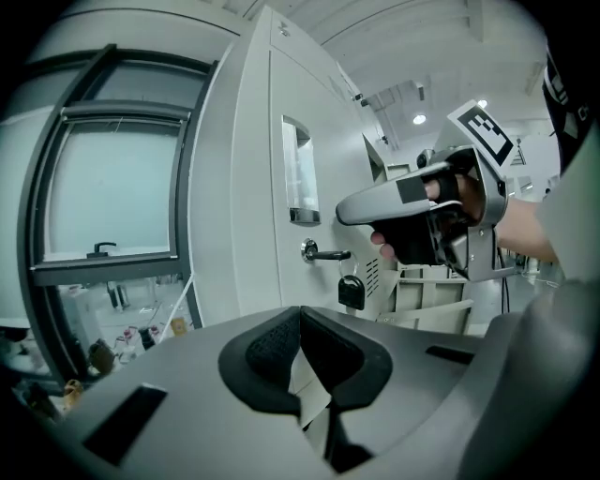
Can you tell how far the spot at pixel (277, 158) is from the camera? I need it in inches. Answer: 4.3 inches
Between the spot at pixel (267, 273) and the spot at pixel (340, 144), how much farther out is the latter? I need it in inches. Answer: 4.2 inches
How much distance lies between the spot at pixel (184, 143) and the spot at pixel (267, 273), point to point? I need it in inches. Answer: 36.7 inches
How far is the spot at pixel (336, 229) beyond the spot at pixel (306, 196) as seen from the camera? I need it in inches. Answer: 1.4 inches
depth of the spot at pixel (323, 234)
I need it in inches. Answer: 5.8 inches
